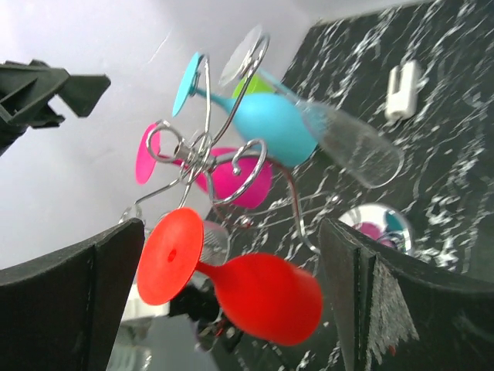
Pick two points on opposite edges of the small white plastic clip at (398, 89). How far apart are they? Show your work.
True size ~ 4.6 cm
Edge pixels: (387, 88), (416, 92)
Size in the image = sqrt((416 - 387)**2 + (92 - 88)**2) = 29 px
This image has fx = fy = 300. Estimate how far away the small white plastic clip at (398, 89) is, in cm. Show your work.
Depth = focal length * true size / size in the image = 300 * 4.6 / 29 = 47.6 cm
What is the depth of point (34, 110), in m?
0.345
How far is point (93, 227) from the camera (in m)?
0.799
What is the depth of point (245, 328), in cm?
29.0
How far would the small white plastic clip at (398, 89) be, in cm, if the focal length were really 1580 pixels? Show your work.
Depth = focal length * true size / size in the image = 1580 * 4.6 / 29 = 250.6 cm
